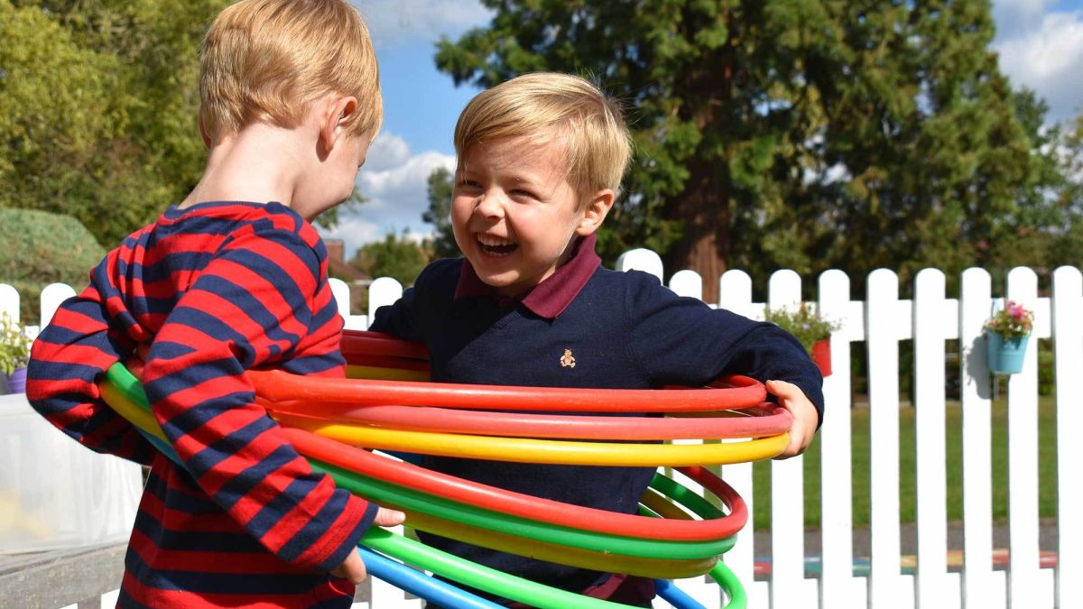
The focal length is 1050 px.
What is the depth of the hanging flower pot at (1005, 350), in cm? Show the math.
Endpoints: (999, 333), (1000, 375)
Real size ≈ 23.5 cm
Size in pixels = √((1000 − 999)² + (375 − 333)²) = 42 px
Depth = focal length × real size ÷ size in pixels = 1050 × 23.5 ÷ 42 = 587.5 cm
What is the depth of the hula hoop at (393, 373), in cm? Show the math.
Endpoints: (346, 371), (429, 376)
Real size ≈ 21.9 cm
Size in pixels = √((429 − 346)² + (376 − 371)²) = 83 px
Depth = focal length × real size ÷ size in pixels = 1050 × 21.9 ÷ 83 = 277.0 cm
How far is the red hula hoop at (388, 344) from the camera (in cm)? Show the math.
Endpoints: (340, 345), (425, 350)
Real size ≈ 22.3 cm
Size in pixels = √((425 − 340)² + (350 − 345)²) = 85 px
Depth = focal length × real size ÷ size in pixels = 1050 × 22.3 ÷ 85 = 275.5 cm
